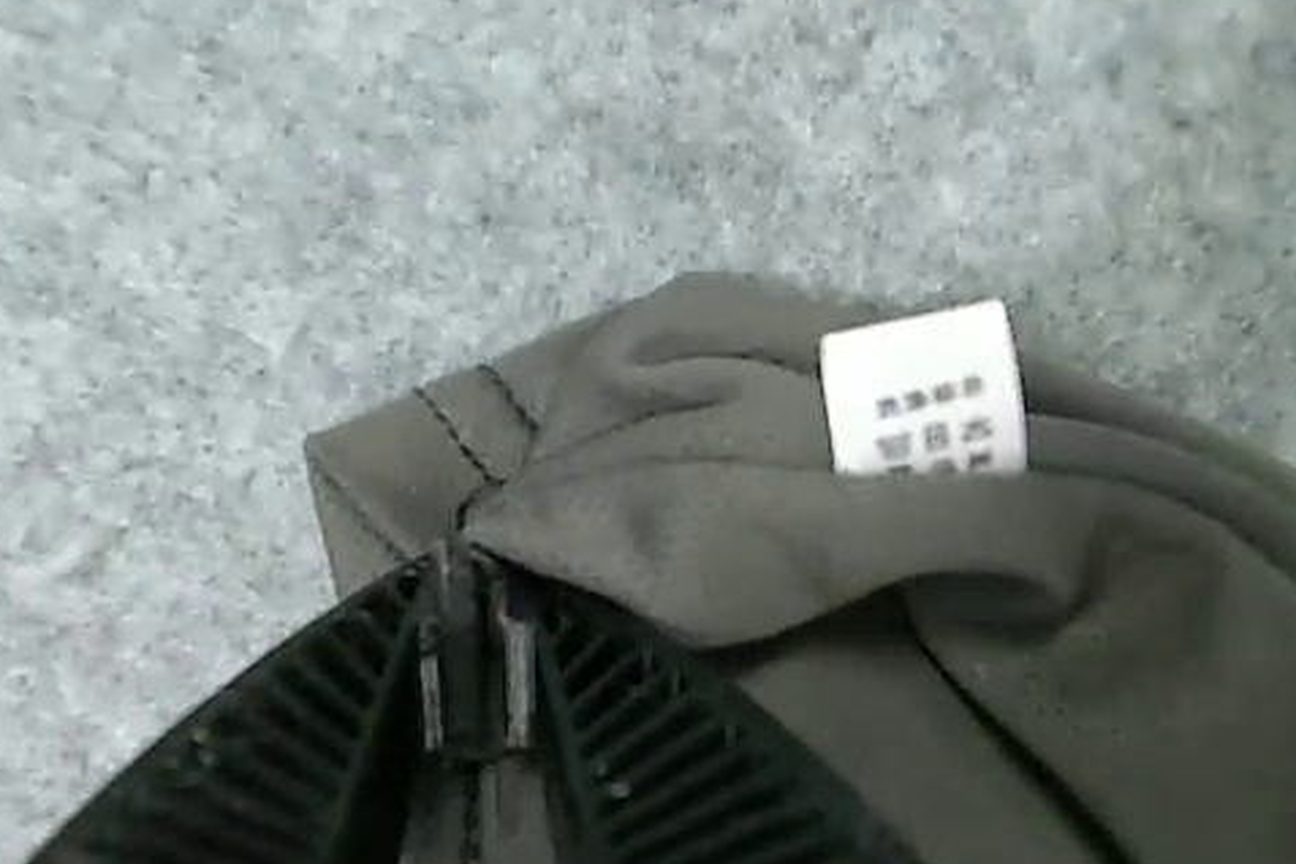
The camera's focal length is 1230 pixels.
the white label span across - 0.7 inches
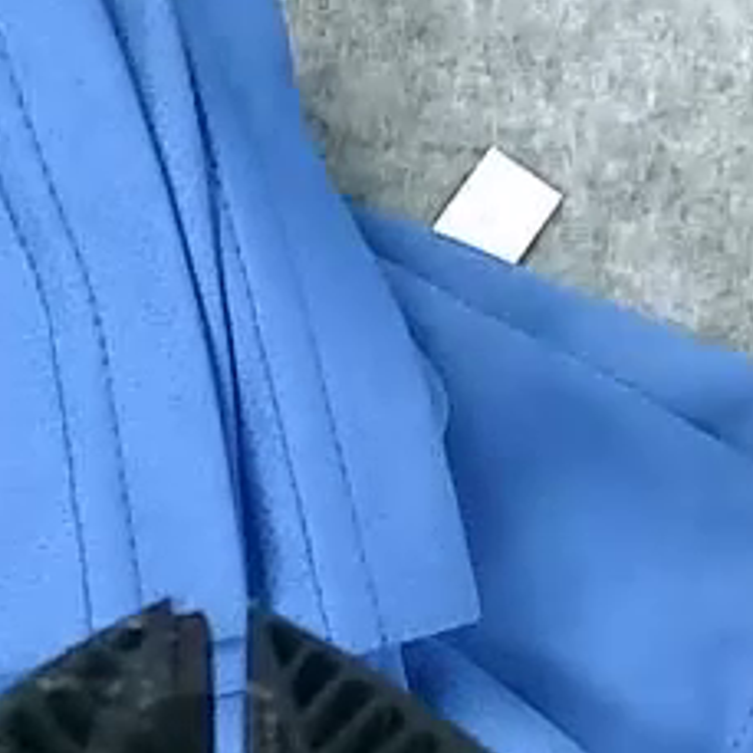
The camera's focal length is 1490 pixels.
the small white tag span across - 0.6 inches
